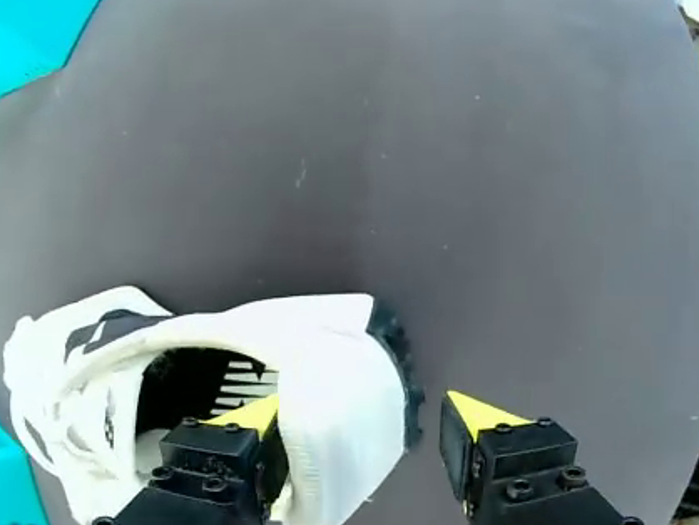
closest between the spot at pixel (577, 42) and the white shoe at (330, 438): white shoe at (330, 438)
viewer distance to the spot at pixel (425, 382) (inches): 7.3
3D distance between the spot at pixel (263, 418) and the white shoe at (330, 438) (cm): 2.1
